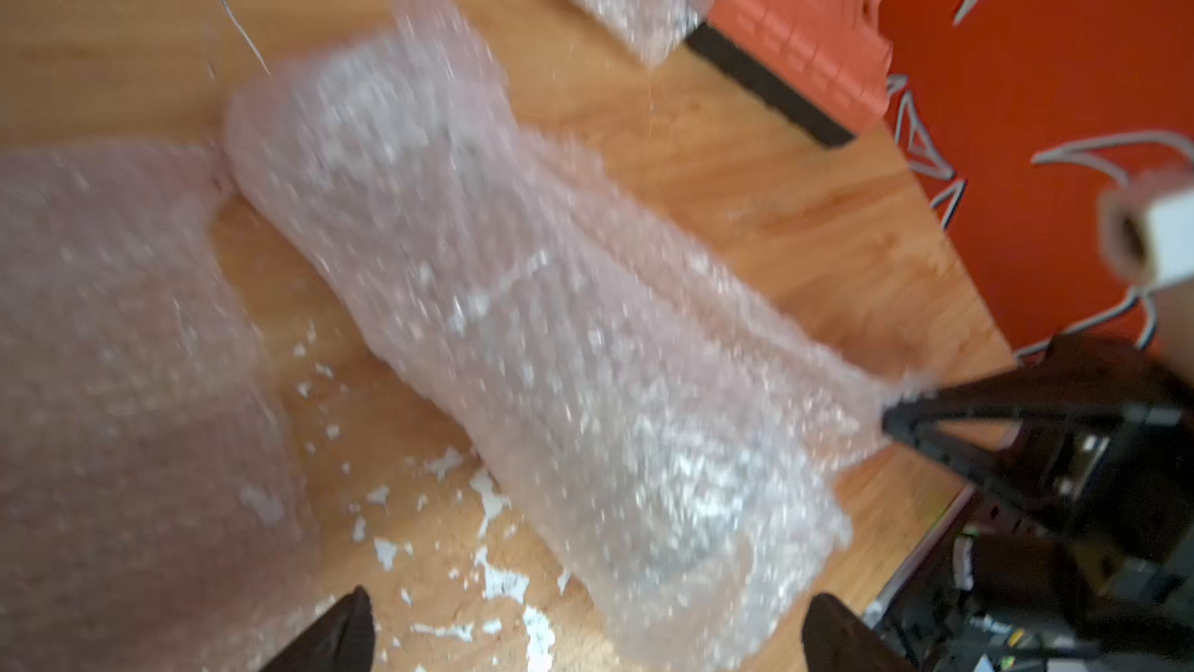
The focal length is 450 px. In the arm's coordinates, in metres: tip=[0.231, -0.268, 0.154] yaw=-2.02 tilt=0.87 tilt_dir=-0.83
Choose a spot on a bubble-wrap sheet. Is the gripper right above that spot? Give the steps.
Bubble-wrap sheet: at (125, 501)
Where the gripper would land: (477, 565)
Error right in the picture ≈ -0.134 m
Error up in the picture ≈ 0.027 m
Picture right, in the arm's axes = (cos(yaw), sin(yaw)) = (cos(-2.02), sin(-2.02)) = (-0.434, -0.901)
Picture up, in the arm's axes = (-sin(yaw), cos(yaw)) = (0.901, -0.434)
Move = error right · picture right + error up · picture up = -0.134 · (-0.434, -0.901) + 0.027 · (0.901, -0.434) = (0.082, 0.109) m
New position = tip + move = (0.231, -0.268) + (0.082, 0.109) = (0.313, -0.159) m
Distance to move = √(0.082² + 0.109²) = 0.136 m
Lined up (within 0.02 m)? 0.136 ≥ 0.02, so no
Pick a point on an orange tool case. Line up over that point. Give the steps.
Orange tool case: at (787, 32)
Where the gripper would land: (477, 565)
Error right in the picture ≈ 0.201 m
Error up in the picture ≈ 0.357 m
Picture right, in the arm's axes = (cos(yaw), sin(yaw)) = (cos(-2.02), sin(-2.02)) = (-0.434, -0.901)
Picture up, in the arm's axes = (-sin(yaw), cos(yaw)) = (0.901, -0.434)
Move = error right · picture right + error up · picture up = 0.201 · (-0.434, -0.901) + 0.357 · (0.901, -0.434) = (0.234, -0.336) m
New position = tip + move = (0.231, -0.268) + (0.234, -0.336) = (0.465, -0.604) m
Distance to move = √(0.234² + (-0.336)²) = 0.409 m
Lined up to begin with (within 0.02 m)? 0.409 ≥ 0.02, so no
